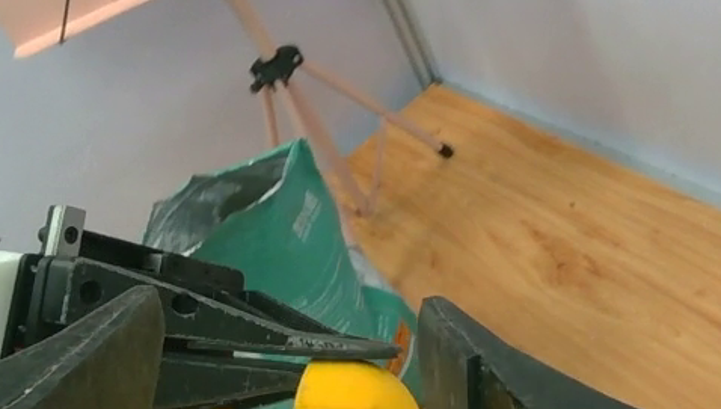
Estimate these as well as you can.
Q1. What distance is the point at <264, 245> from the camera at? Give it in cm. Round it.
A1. The camera is 46 cm from the point at <264, 245>.

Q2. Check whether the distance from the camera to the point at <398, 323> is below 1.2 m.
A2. yes

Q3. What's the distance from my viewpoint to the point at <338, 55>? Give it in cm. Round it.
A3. 103 cm from the camera.

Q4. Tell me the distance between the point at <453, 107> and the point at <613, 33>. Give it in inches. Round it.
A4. Around 14 in, point to point.

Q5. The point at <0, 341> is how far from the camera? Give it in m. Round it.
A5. The camera is 0.19 m from the point at <0, 341>.

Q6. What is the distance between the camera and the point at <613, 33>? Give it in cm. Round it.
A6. About 72 cm.

